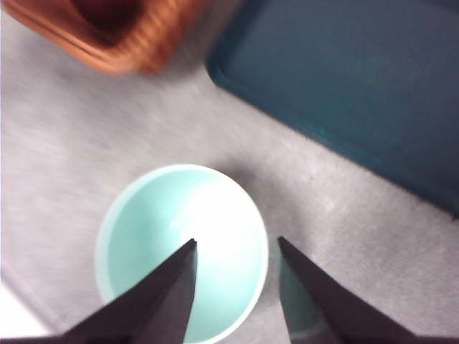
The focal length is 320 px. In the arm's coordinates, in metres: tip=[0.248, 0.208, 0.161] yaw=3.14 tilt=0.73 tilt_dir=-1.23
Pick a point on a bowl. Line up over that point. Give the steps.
Bowl: at (147, 240)
Going straight down, the gripper lands at: (287, 262)
Gap right in the image ≈ -0.106 m
Gap up in the image ≈ 0.016 m
Image right, in the arm's axes = (cos(yaw), sin(yaw)) = (cos(3.14), sin(3.14)) = (-1.000, 0.002)
Image up, in the arm's axes = (-sin(yaw), cos(yaw)) = (-0.002, -1.000)
Move = gap right · image right + gap up · image up = -0.106 · (-1.000, 0.002) + 0.016 · (-0.002, -1.000) = (0.106, -0.016) m
Target = tip + move = (0.248, 0.208) + (0.106, -0.016) = (0.354, 0.192) m
Distance to move = √(0.106² + (-0.016)²) = 0.107 m
Already lined up (within 0.02 m)? 0.107 ≥ 0.02, so no
